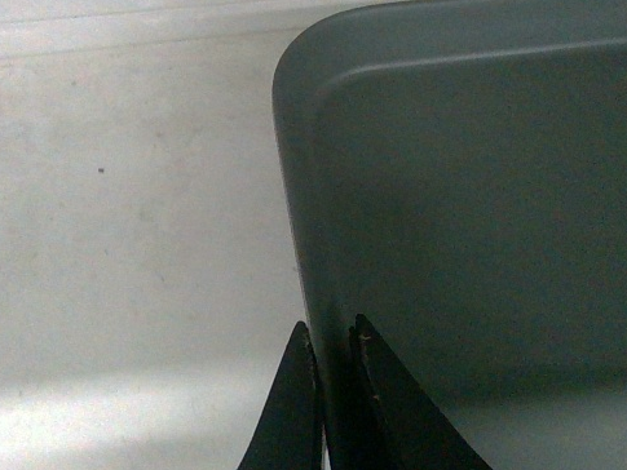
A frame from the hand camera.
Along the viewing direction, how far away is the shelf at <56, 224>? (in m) roughly 0.234 meters
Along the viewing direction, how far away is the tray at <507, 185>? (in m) roughly 0.127 meters
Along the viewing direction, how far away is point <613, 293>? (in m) roughly 0.113 meters
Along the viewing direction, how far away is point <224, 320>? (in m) roughly 0.209 meters
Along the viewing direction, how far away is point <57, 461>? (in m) roughly 0.177 meters
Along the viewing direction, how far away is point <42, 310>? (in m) roughly 0.209 meters
